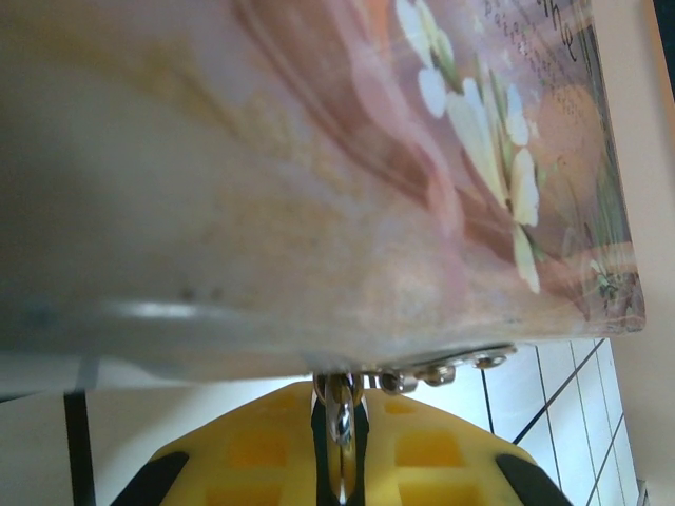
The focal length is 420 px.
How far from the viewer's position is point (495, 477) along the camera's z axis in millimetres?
58

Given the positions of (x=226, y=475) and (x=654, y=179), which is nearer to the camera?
(x=226, y=475)

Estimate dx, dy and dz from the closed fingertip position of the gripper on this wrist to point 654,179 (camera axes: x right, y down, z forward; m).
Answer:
(0.411, -0.132, 0.440)

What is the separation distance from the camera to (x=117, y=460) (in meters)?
0.09

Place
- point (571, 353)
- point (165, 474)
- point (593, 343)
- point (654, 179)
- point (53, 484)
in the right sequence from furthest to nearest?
point (654, 179) > point (593, 343) > point (571, 353) > point (53, 484) > point (165, 474)

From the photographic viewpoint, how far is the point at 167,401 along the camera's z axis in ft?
0.33

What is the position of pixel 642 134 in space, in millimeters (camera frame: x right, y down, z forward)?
(402, -158, 540)

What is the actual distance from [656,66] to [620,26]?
74mm

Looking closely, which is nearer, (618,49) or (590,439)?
(590,439)

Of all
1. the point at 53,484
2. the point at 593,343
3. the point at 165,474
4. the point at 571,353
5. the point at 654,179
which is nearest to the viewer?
the point at 165,474

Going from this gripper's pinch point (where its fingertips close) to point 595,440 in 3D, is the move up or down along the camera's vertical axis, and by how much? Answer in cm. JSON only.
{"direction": "down", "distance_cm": 14.3}

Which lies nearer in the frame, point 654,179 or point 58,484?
point 58,484

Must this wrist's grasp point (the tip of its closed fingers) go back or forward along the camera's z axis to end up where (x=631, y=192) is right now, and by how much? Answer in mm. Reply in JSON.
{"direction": "forward", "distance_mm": 454}

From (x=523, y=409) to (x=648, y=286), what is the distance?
393 millimetres

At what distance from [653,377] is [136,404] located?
64.6 cm

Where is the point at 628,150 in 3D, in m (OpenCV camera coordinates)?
(0.390, -0.140, 0.550)

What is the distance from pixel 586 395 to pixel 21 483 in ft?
1.47

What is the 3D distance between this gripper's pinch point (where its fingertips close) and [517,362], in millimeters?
220

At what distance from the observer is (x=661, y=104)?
0.53 metres

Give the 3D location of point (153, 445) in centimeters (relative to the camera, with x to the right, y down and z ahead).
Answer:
(-4.2, 4.4, 9.6)

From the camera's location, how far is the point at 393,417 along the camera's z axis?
0.07 meters

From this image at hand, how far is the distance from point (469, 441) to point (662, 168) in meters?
0.62

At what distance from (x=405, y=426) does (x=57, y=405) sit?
6.9 cm

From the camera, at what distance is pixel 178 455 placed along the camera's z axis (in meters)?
0.06

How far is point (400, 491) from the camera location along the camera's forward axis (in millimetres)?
56

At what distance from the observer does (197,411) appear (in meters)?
0.10

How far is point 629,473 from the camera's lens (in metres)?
0.49
